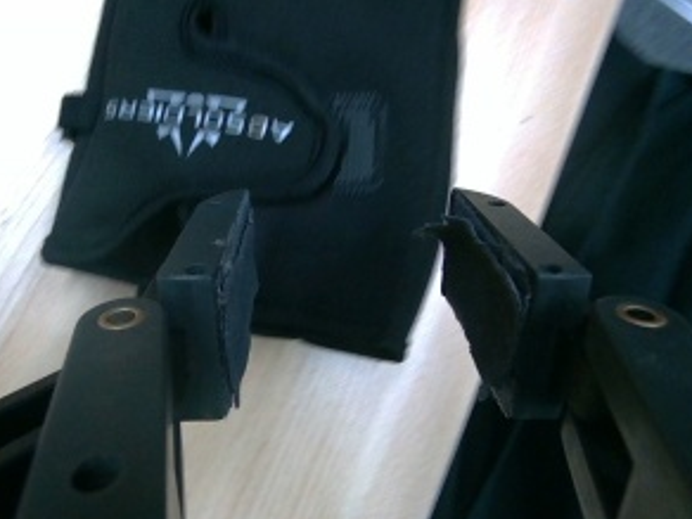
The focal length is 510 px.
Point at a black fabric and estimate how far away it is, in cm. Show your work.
Location: (273, 77)
Opposite edges: (62, 109), (450, 161)
Size in pixels = √((450 - 62)² + (161 - 109)²) = 391 px
Actual size ≈ 11.7 cm
Depth = focal length × actual size / size in pixels = 510 × 11.7 / 391 = 15.3 cm
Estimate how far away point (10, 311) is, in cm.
13.9
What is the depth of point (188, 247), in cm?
8.6
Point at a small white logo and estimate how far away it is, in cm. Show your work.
Location: (212, 114)
Opposite edges: (104, 115), (290, 134)
Size in pixels = √((290 - 104)² + (134 - 115)²) = 187 px
Actual size ≈ 5.1 cm
Depth = focal length × actual size / size in pixels = 510 × 5.1 / 187 = 13.9 cm
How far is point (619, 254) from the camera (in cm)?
20.8
